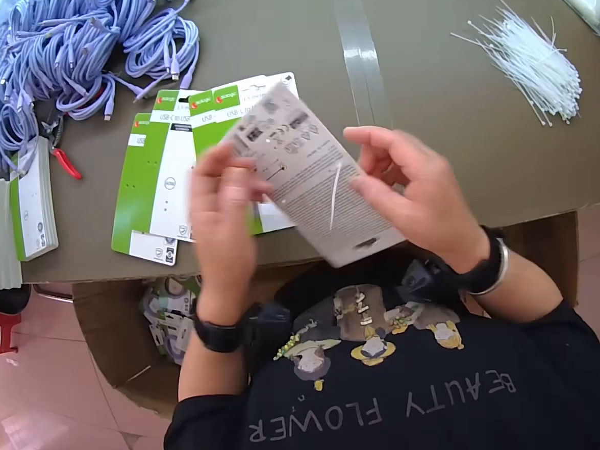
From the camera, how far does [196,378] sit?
30.4cm

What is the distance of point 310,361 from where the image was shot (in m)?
0.257

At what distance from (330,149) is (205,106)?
0.188 m

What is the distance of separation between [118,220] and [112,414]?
1.511m

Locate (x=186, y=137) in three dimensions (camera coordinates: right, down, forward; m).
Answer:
(-0.138, -0.101, 0.346)

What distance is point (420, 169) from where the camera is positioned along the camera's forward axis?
212 mm

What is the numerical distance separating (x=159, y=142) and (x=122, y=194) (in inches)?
3.30

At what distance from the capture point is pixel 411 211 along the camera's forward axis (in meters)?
0.221

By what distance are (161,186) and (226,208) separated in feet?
0.504

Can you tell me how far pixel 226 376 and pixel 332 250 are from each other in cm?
17.7

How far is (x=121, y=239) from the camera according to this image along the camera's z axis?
0.354 meters

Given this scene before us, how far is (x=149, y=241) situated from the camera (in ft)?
1.144

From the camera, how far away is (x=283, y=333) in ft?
0.975

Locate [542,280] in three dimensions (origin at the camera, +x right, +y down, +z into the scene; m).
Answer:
(0.252, 0.064, 0.253)

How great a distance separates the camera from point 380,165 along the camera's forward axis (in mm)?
262

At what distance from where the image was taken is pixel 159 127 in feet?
1.144

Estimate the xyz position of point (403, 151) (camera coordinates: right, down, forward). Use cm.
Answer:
(7.6, -5.4, 21.7)
